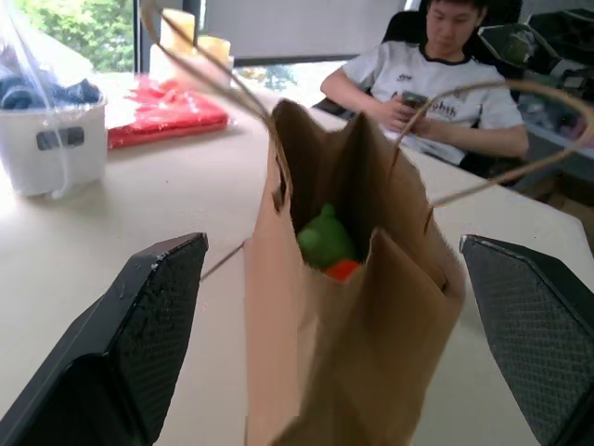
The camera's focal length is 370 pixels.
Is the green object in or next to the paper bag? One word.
In

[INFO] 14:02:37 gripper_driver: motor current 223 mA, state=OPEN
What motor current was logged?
The logged motor current was 223 mA.

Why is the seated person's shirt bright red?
It isn't; the shirt is white.

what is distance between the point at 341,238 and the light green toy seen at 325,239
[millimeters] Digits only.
13

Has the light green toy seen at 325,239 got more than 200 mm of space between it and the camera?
yes

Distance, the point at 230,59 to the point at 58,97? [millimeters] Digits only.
391

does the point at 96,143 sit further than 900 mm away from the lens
no

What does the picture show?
A brown paper bag with handles stands open on a table between two dark gripper fingers, with colourful objects inside and a seated person looking at a phone behind it.

